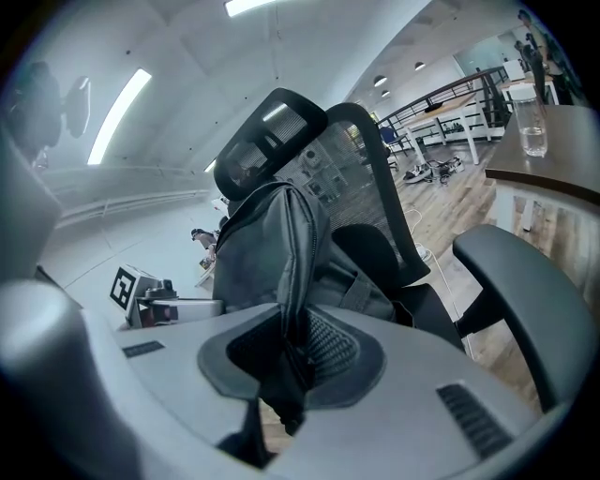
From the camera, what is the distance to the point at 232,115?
10.101 ft

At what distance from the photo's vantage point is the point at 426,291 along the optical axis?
1.132 ft

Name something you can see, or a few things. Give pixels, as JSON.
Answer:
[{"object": "glass", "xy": [530, 117]}]

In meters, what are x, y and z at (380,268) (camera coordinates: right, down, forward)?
(0.238, 0.099, 0.386)

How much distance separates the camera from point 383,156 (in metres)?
0.278

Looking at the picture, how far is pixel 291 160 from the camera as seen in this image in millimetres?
364

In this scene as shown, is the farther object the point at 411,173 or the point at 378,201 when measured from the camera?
the point at 411,173

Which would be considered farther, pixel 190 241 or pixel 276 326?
pixel 190 241

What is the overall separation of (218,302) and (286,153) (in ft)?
1.215

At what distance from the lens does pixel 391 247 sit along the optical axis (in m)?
0.346

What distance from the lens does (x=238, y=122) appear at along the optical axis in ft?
11.384

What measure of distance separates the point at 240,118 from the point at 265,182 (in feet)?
15.758

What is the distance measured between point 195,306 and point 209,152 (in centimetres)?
526.6

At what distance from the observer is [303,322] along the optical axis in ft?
0.315

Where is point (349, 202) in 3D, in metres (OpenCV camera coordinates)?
(0.127, -0.086, 0.357)

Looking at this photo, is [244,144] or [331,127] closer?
[331,127]

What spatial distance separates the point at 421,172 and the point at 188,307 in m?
2.488

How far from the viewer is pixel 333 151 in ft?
1.036
